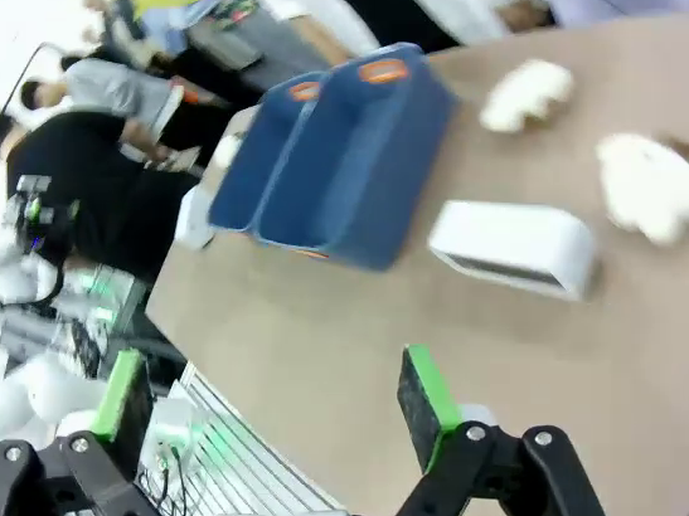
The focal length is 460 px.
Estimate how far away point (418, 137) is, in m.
0.51
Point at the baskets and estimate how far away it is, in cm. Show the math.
Pixel: (340, 166)
Endpoints: (298, 248), (370, 54)
Size in pixels = √((370 − 298)² + (248 − 54)²) = 207 px
True size ≈ 29.2 cm
Distance from the camera = focal length × true size ÷ size in pixels = 460 × 29.2 ÷ 207 = 64.9 cm
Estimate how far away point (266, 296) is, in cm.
71.8
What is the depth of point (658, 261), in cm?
28.5
